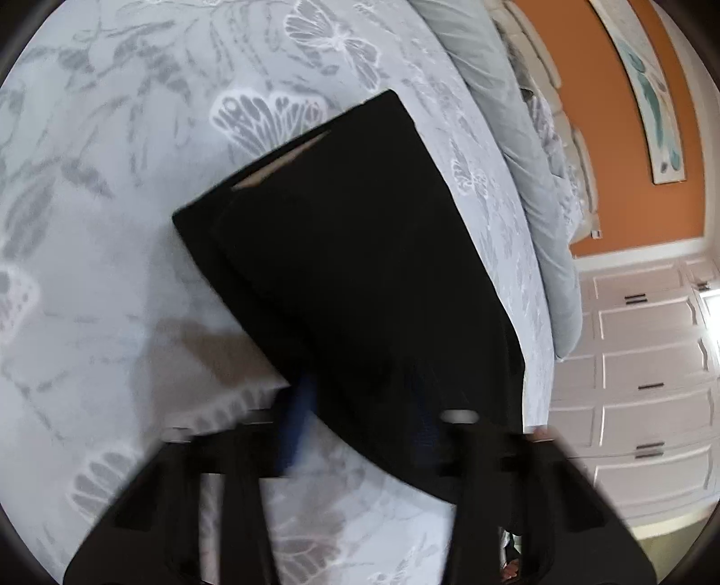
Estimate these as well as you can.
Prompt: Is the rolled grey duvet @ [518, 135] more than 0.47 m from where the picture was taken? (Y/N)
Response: Y.

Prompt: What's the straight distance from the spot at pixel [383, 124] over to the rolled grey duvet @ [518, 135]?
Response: About 0.756 m.

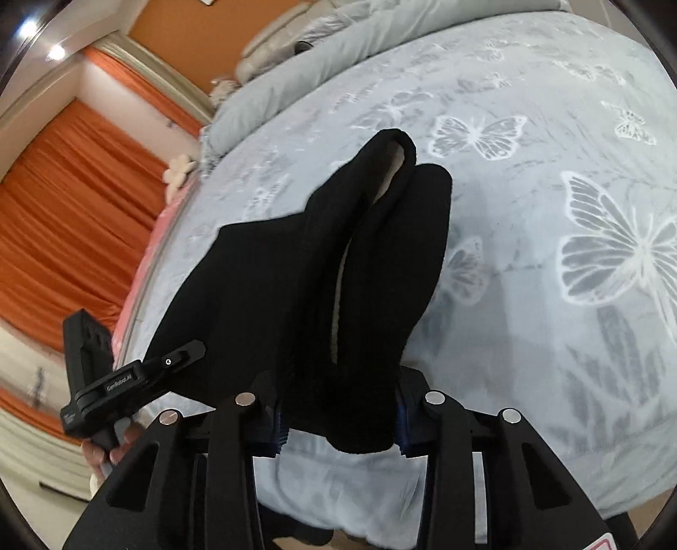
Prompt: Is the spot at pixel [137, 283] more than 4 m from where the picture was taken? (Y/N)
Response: N.

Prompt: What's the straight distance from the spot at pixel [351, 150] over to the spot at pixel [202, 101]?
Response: About 2.471 m.

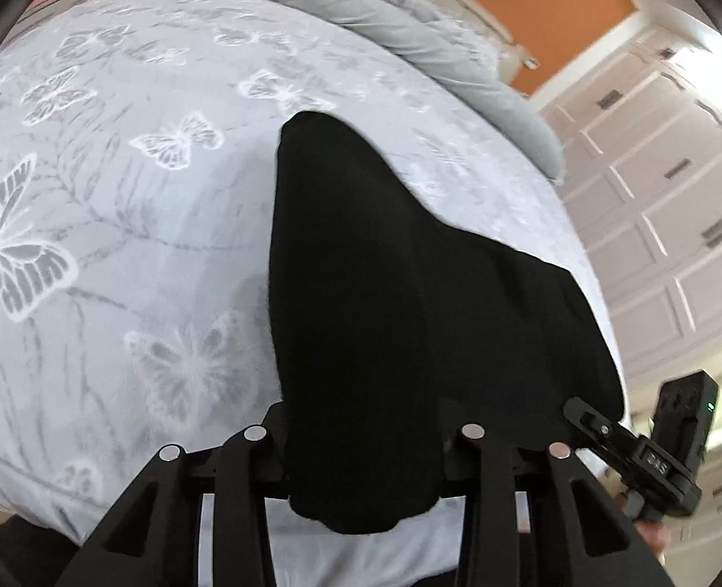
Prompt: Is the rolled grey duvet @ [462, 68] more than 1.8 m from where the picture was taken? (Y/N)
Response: N.

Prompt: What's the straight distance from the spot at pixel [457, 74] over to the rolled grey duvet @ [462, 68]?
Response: About 0.033 m.

